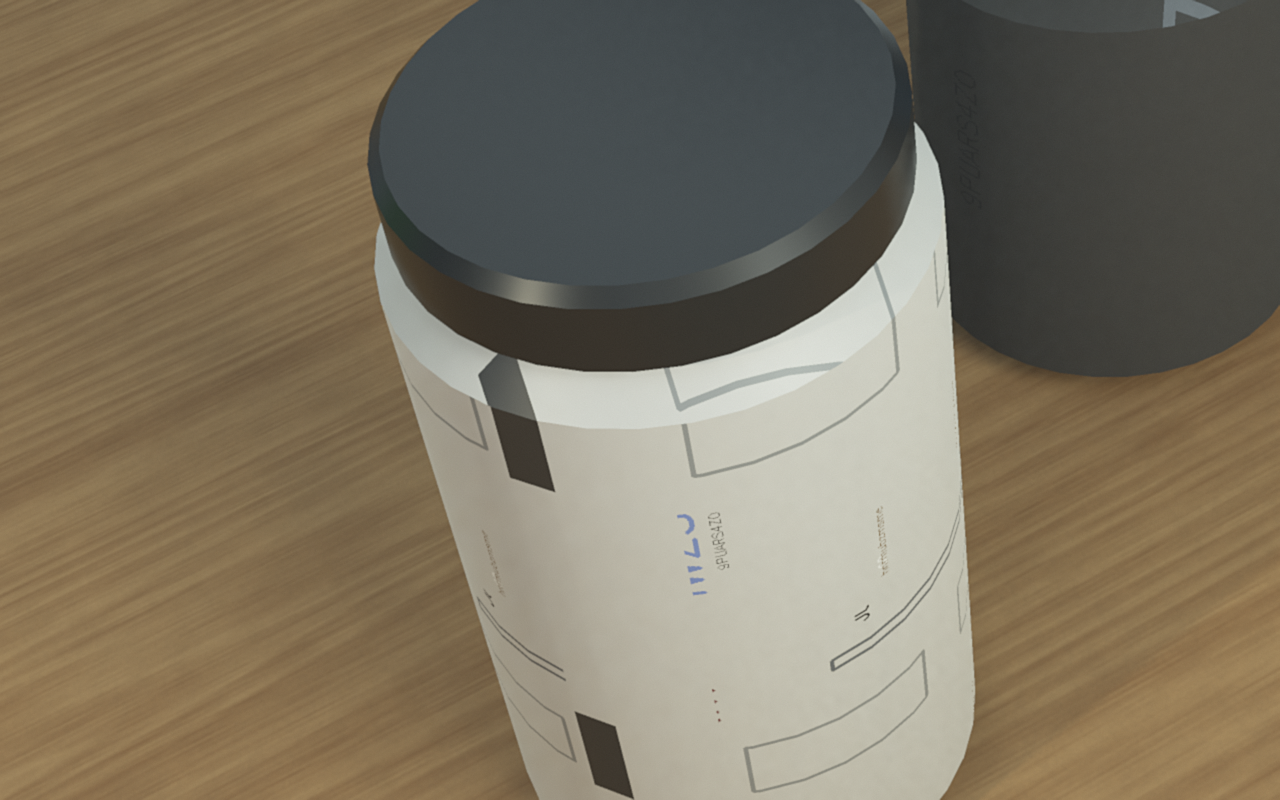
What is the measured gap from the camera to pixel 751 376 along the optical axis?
0.957 ft

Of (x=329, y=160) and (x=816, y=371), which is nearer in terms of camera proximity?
(x=816, y=371)

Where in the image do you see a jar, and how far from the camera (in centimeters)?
(688, 390), 29.1 centimeters

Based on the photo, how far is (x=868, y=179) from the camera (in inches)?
11.36

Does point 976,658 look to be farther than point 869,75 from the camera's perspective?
Yes

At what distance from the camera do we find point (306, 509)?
0.45 metres

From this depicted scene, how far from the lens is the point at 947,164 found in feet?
1.39

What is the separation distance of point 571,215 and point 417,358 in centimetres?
3.1

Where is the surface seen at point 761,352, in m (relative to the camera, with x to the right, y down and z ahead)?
(0.015, -0.006, 0.292)

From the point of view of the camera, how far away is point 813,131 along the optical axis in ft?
0.97

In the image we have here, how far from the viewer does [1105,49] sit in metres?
0.38

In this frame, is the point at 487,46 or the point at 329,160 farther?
the point at 329,160

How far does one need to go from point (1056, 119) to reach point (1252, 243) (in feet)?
0.17

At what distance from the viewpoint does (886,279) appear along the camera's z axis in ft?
0.98

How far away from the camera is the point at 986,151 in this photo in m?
0.41

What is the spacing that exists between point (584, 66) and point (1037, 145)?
0.385ft

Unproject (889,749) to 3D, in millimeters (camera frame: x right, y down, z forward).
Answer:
(38, 53, 357)

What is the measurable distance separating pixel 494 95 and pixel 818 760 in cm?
11.1
